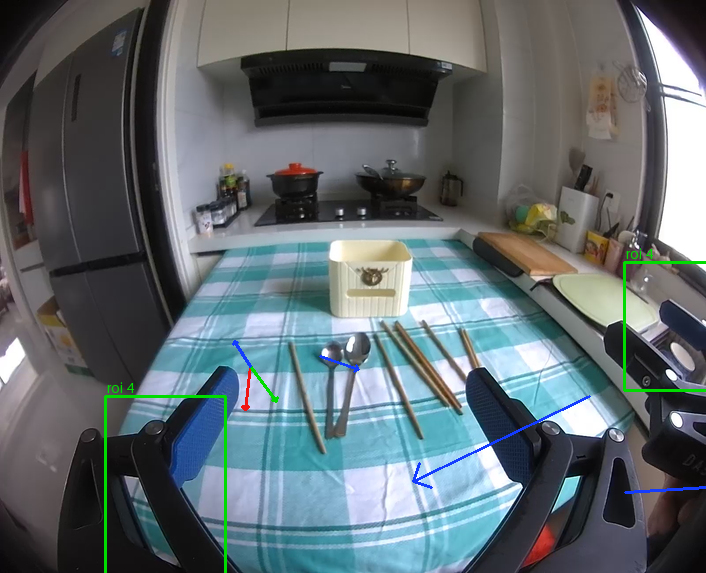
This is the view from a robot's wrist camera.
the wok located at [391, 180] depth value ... 102.9 cm
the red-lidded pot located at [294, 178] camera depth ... 103.6 cm
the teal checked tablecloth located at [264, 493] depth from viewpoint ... 24.0 cm
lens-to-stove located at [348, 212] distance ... 113.5 cm
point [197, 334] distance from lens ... 49.7 cm
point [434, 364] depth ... 43.8 cm
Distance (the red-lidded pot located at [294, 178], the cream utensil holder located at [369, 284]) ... 73.5 cm
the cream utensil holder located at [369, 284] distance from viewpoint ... 52.0 cm
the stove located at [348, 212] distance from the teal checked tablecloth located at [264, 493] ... 106.9 cm
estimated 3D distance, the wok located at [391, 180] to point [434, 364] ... 82.2 cm
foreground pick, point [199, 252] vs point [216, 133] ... point [199, 252]
